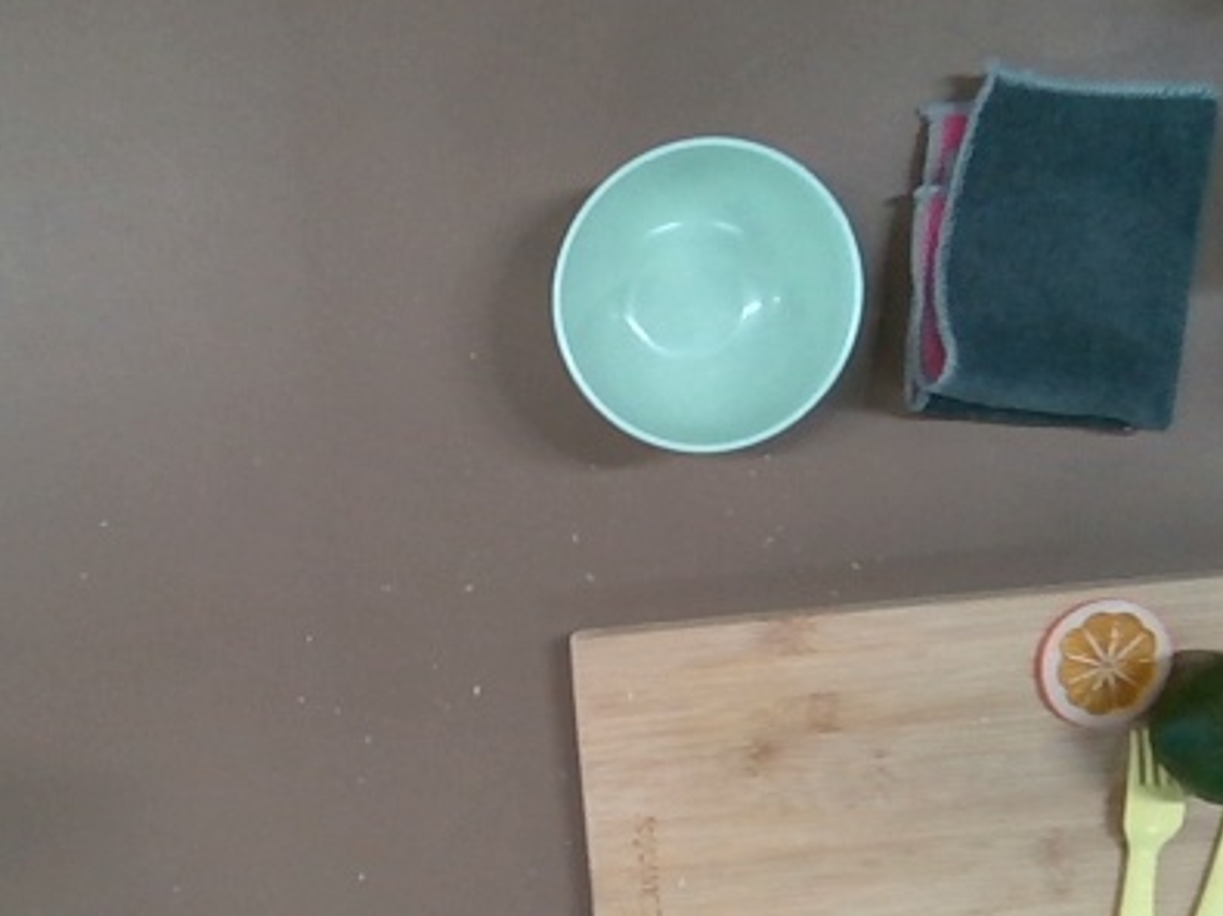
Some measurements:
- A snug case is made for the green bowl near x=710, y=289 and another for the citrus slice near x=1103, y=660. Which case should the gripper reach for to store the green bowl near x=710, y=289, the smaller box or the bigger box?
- the bigger box
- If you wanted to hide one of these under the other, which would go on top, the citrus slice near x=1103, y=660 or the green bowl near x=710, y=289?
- the green bowl
